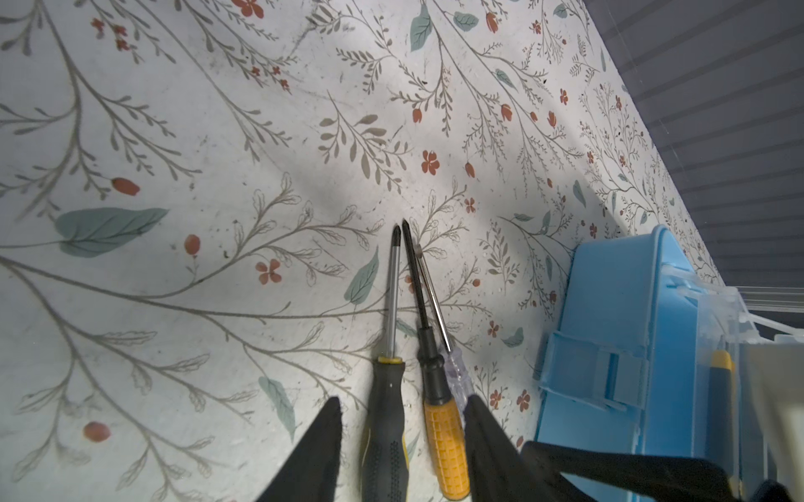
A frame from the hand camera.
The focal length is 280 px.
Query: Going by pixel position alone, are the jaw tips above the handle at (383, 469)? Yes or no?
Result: Yes.
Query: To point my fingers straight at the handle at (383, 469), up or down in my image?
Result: down
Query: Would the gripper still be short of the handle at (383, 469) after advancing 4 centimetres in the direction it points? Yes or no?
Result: No.
